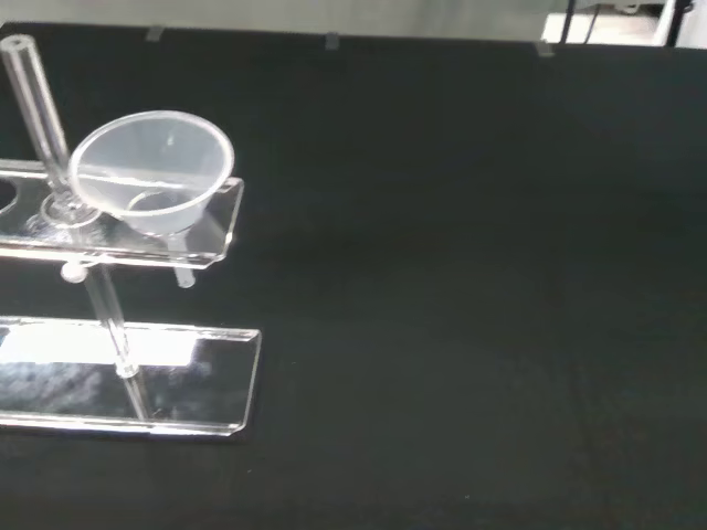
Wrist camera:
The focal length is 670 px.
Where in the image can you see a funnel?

<154, 171>

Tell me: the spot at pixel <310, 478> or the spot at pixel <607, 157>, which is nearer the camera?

the spot at pixel <310, 478>

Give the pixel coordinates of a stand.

<204, 240>

